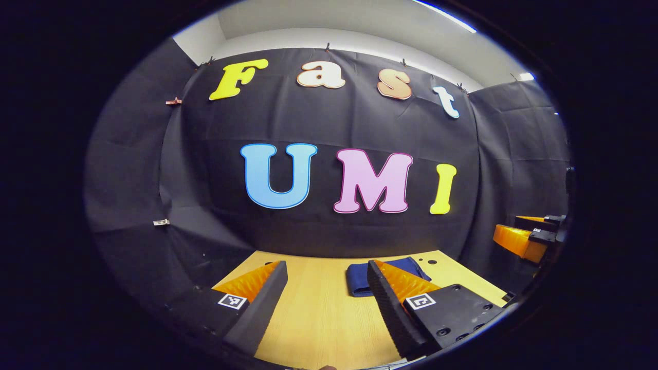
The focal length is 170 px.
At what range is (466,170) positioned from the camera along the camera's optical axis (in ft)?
2.152

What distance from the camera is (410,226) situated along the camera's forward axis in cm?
70.6

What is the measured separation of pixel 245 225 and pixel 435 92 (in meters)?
1.271

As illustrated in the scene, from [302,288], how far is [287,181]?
0.483 metres

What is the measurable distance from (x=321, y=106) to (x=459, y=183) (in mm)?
805

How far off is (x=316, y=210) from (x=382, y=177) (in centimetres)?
31.5

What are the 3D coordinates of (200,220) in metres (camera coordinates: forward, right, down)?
(0.622, -0.637, 0.176)

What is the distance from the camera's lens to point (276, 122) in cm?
60.0

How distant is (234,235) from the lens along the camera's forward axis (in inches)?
26.98

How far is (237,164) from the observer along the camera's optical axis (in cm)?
61.3

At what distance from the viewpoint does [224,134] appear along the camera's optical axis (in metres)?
0.590

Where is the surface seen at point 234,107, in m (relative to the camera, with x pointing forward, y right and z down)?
(0.574, -0.431, -0.425)

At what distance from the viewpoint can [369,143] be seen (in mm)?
637

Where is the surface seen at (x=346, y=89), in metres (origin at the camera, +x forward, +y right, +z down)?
(0.601, 0.078, -0.502)

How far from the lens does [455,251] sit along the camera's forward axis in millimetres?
745

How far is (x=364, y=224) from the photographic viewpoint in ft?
2.279

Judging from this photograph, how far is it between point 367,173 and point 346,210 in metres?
0.195

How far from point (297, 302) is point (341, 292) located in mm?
169
